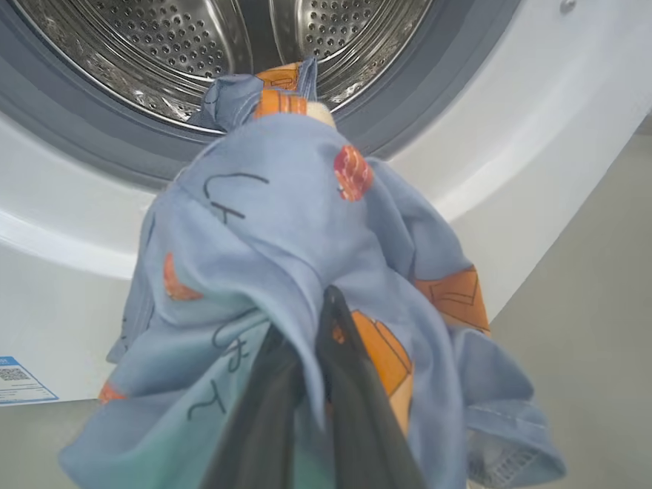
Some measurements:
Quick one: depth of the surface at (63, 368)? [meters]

around 0.360 m

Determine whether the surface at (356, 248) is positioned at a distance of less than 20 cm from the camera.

yes

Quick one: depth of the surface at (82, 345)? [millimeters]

around 338 mm

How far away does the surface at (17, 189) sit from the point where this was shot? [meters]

around 0.236 m

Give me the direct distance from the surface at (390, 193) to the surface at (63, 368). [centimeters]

around 40.0 cm

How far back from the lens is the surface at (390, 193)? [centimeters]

around 13.3 cm

